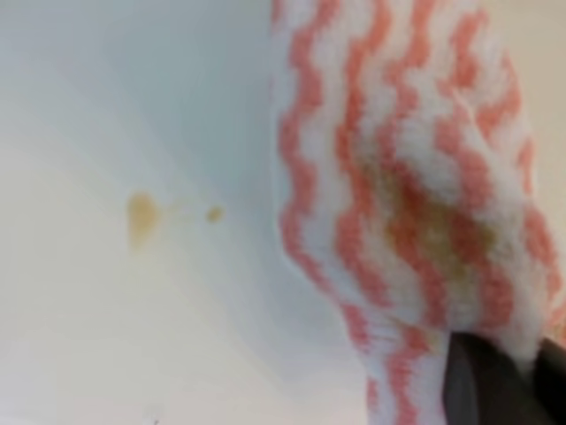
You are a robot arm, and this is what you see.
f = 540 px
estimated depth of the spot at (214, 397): 8 inches
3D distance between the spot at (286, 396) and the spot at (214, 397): 1 inch
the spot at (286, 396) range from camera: 8 inches
